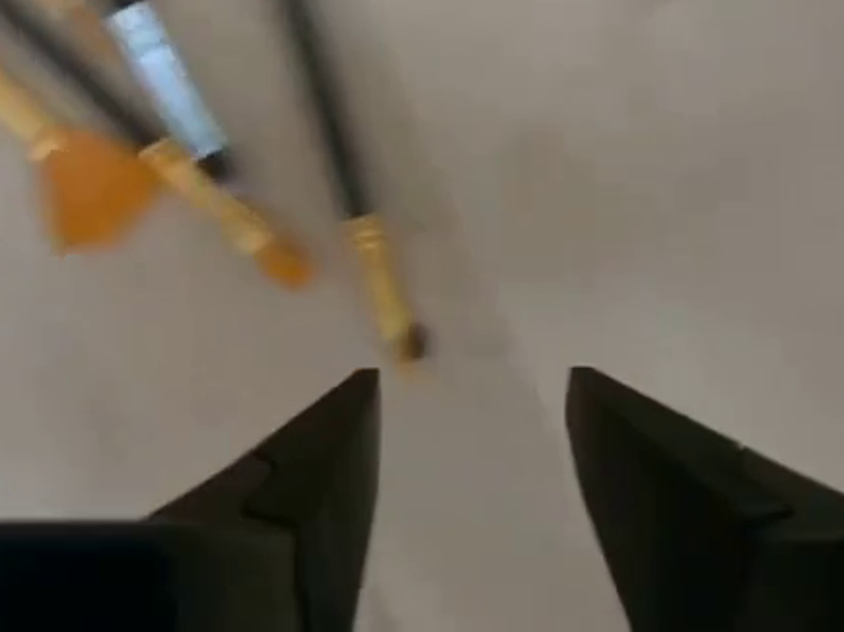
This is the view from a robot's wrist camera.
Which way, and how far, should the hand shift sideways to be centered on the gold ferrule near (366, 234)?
2.0 cm to the left
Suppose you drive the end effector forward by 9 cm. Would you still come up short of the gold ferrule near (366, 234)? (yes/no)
No
